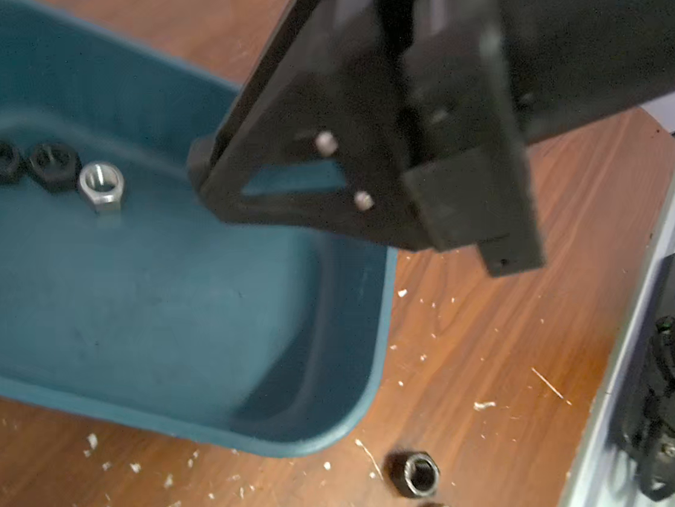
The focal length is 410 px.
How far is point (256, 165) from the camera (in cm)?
12.7
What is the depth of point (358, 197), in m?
0.118
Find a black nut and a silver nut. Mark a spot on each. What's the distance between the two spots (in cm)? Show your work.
Black nut: at (55, 165), depth ≈ 23.2 cm
Silver nut: at (100, 178), depth ≈ 24.1 cm
Difference across the image ≈ 2.2 cm
Depth difference = 24.1 - 23.2 = 0.9 cm
Straight-line distance = sqrt(difference across the image^2 + depth difference^2) = sqrt(2.2^2 + 0.9^2) = 2.4 cm
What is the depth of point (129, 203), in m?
0.247
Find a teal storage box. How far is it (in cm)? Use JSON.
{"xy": [160, 319], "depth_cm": 23.3}
